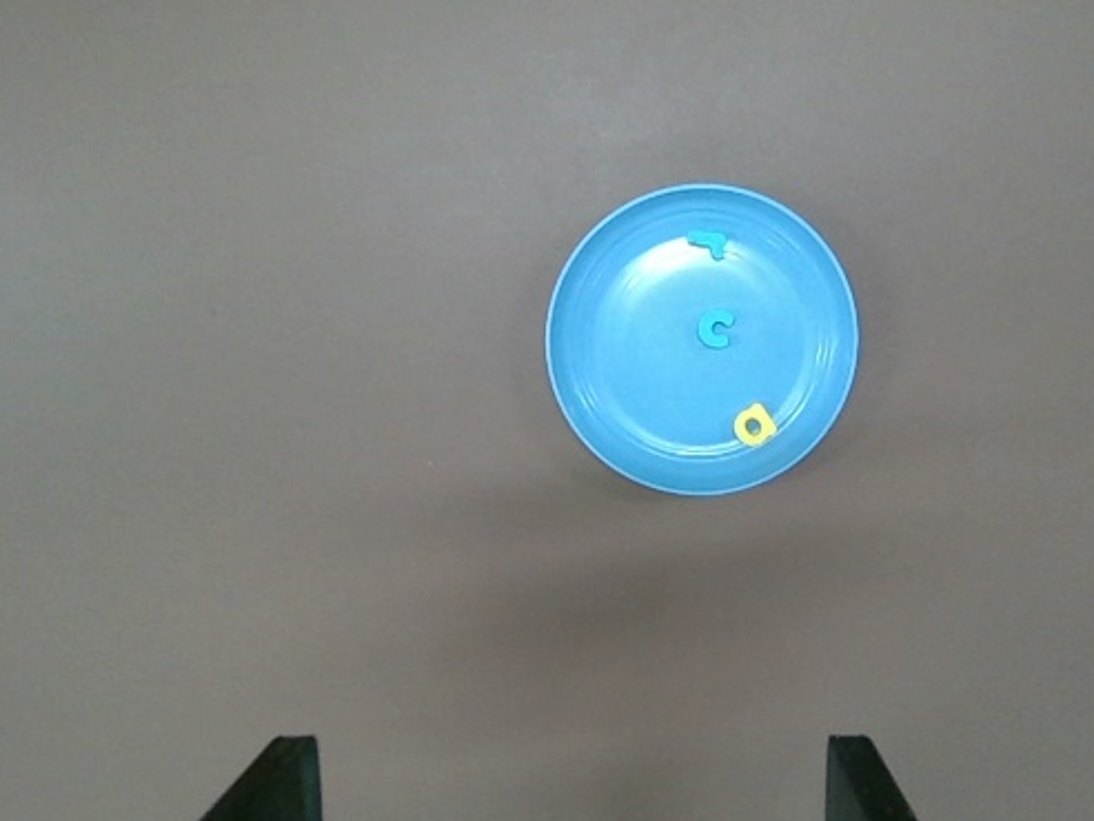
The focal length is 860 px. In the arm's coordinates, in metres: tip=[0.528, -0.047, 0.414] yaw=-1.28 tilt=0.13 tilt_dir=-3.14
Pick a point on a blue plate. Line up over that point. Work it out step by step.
Blue plate: pixel (704, 329)
Where the gripper would land: (637, 392)
Gap right in the image ~ 0.044 m
Gap up in the image ~ 0.040 m
Image right, in the arm's axes = (cos(yaw), sin(yaw)) = (cos(-1.28), sin(-1.28)) = (0.287, -0.958)
Image up, in the arm's axes = (-sin(yaw), cos(yaw)) = (0.958, 0.287)
Move = gap right * image right + gap up * image up = 0.044 * (0.287, -0.958) + 0.040 * (0.958, 0.287) = (0.051, -0.031) m
Target = tip + move = (0.528, -0.047) + (0.051, -0.031) = (0.579, -0.078) m
Length of the move = sqrt(0.051**2 + (-0.031)**2) = 0.060 m
Already lined up (within 0.02 m)? 0.060 >= 0.02, so no
